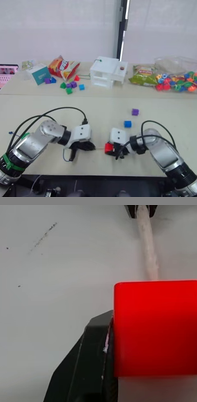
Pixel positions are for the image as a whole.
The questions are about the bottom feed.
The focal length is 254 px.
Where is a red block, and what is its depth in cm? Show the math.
Pixel: (161, 328)
Opposite edges: (160, 280), (164, 376)
Apparent size = √((164 − 160)² + (376 − 280)²) = 96 px
Real size ≈ 3.0 cm
Distance = focal length × real size ÷ apparent size = 254 × 3.0 ÷ 96 = 7.9 cm
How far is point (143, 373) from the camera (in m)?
0.073
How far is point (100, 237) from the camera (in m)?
0.114
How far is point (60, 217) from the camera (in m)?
0.119
